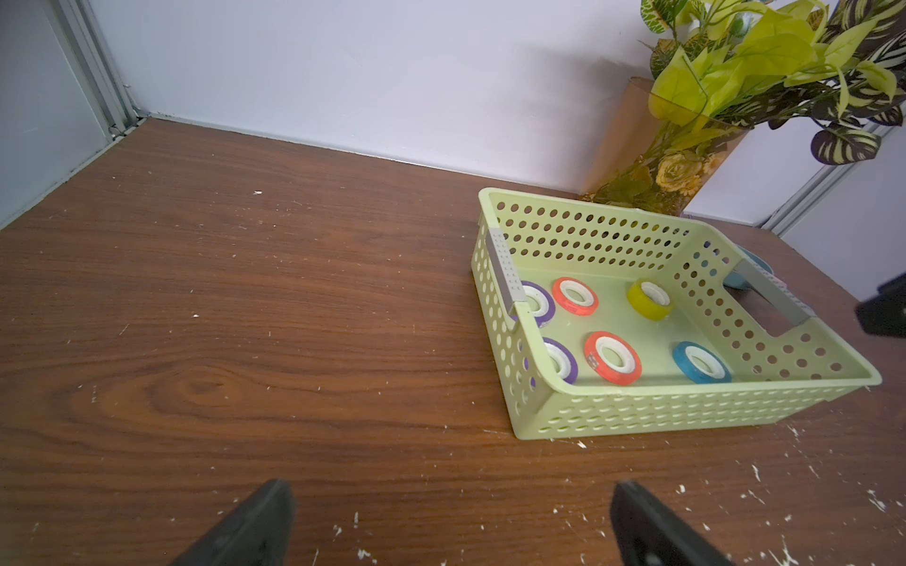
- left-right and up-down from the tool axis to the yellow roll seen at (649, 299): Right: 0.226m and down: 0.076m.
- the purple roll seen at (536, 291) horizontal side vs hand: Right.
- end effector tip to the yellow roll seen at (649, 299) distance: 0.358m.
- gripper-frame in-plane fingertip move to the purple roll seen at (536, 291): Right: 0.090m and down: 0.060m.
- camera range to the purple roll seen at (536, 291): 0.346m.
